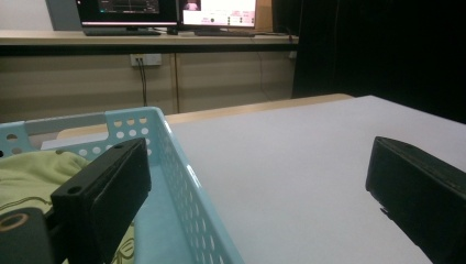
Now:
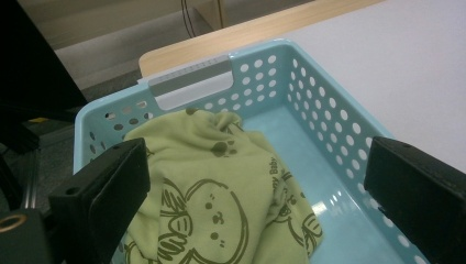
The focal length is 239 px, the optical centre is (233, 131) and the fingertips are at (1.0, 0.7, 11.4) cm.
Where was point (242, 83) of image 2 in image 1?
[116, 136]
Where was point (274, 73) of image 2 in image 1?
[146, 132]
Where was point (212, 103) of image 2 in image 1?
[87, 150]
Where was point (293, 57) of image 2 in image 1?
[157, 120]
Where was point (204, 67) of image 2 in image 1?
[81, 116]
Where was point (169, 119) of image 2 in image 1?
[36, 155]
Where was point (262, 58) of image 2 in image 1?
[134, 118]
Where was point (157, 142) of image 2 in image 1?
[15, 174]
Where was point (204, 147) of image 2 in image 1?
[59, 182]
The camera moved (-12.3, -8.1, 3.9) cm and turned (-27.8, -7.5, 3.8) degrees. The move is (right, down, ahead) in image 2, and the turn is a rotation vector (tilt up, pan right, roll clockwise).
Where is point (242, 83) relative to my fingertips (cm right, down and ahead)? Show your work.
Match in image 1: (116, 136)
Lens distortion: small
Corrected for the turn = (116, 136) rotated by (27.8, 7.5, -3.8) degrees = (140, 22)
Parallax in x = 140 - 242 = -102 px
Pixels from centre = 140 - 233 = -93 px
Depth = (focal length * move right - pixels from centre * move ahead) / parallax = (239 * (-12.3) - (-93) * 3.9) / (-102) = (-2939.7 - (-362.7)) / (-102) = -2577 / (-102) = 25.3 cm
Right of the camera = (x - centre x) * depth / focal length = (242 - 233) * 25.3 / 239 = 1.0 cm
Down from the camera = (y - centre y) * depth / focal length = (83 - 131) * 25.3 / 239 = -5.1 cm
Offset = (right, down, depth) - fingertips = (1.0, -5.1, 25.3) - (1.0, 0.7, 11.4) = (0.0, -5.8, 13.9) cm
Between the fingers? no
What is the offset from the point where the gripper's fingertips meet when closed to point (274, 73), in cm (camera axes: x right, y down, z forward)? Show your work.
Match in image 1: (146, 132)
Lens distortion: small
Corrected for the turn = (146, 132) rotated by (27.8, 7.5, -3.8) degrees = (169, 14)
Parallax in x = 169 - 274 = -105 px
Pixels from centre = 169 - 233 = -64 px
Depth = (focal length * move right - pixels from centre * move ahead) / parallax = (239 * (-12.3) - (-64) * 3.9) / (-105) = (-2939.7 - (-249.6)) / (-105) = -2690.1 / (-105) = 25.6 cm
Right of the camera = (x - centre x) * depth / focal length = (274 - 233) * 25.6 / 239 = 4.4 cm
Down from the camera = (y - centre y) * depth / focal length = (73 - 131) * 25.6 / 239 = -6.2 cm
Offset = (right, down, depth) - fingertips = (4.4, -6.2, 25.6) - (1.0, 0.7, 11.4) = (3.4, -6.9, 14.2) cm
Between the fingers? no
